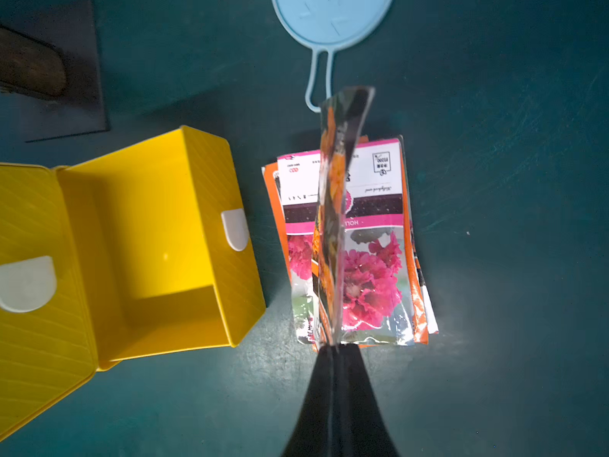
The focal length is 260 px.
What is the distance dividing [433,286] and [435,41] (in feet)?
0.687

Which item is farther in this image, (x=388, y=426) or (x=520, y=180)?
(x=388, y=426)

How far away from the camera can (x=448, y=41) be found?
0.699 feet

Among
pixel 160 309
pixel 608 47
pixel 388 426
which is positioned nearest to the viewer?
pixel 608 47

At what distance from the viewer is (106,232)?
34.5 centimetres

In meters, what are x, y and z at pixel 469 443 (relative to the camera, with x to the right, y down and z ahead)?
(0.164, 0.197, 0.247)

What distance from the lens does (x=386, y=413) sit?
0.883 feet

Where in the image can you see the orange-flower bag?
(333,217)

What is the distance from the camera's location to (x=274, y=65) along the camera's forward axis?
0.867ft

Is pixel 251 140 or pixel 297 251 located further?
pixel 251 140

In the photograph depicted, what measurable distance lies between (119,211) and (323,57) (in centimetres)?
29.4

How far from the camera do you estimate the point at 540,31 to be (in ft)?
0.628

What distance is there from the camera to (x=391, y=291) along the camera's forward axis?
0.225 m

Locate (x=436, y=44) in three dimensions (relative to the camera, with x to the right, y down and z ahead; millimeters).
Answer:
(119, -154, 216)

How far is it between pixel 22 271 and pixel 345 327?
26.2 cm

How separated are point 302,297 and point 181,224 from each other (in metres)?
0.168

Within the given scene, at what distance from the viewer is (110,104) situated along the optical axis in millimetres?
332

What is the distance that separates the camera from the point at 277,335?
297mm
